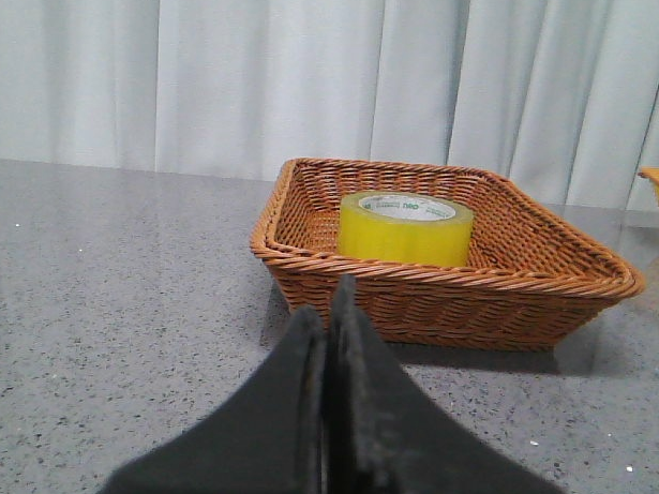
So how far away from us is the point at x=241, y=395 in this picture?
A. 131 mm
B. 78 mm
B

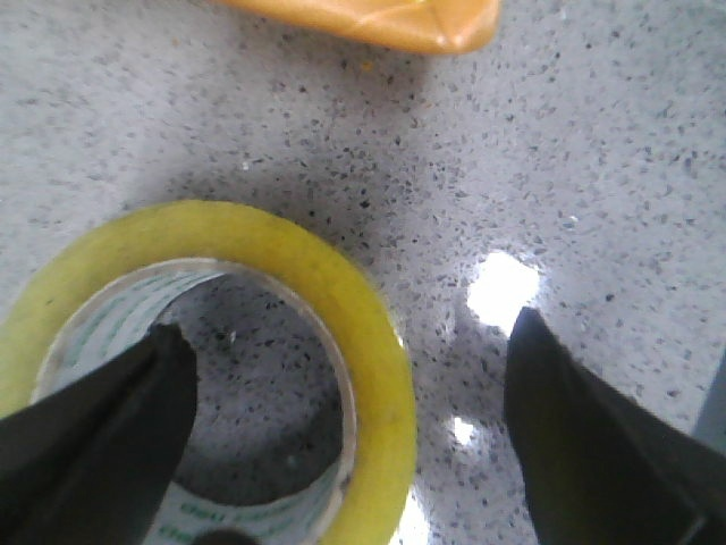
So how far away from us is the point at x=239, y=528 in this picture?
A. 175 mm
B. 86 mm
A

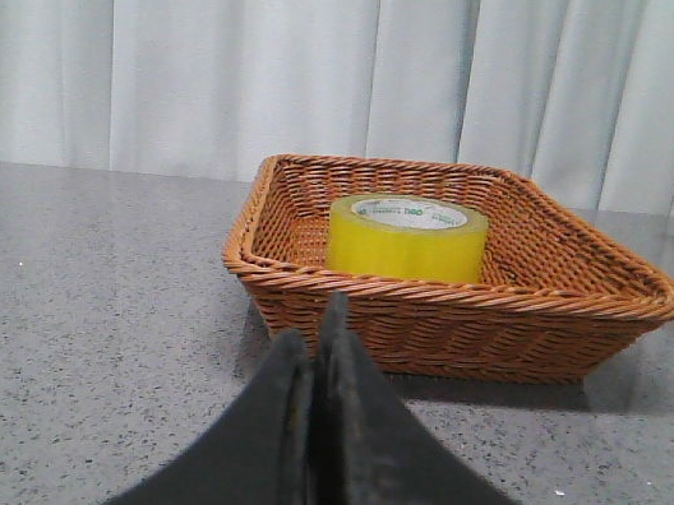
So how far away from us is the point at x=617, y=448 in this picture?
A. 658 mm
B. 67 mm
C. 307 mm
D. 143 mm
C

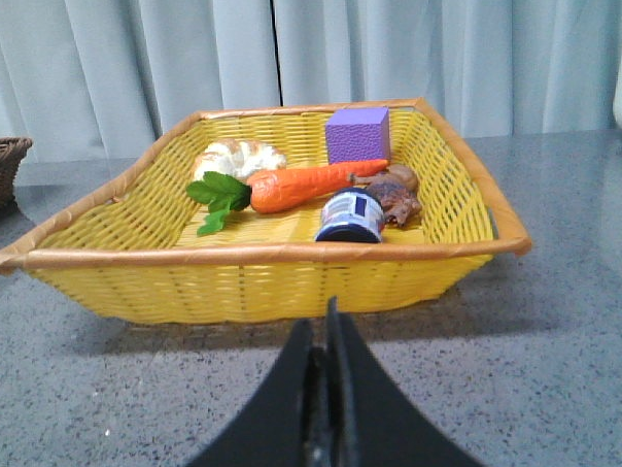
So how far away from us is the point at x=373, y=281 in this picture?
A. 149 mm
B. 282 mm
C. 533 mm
B

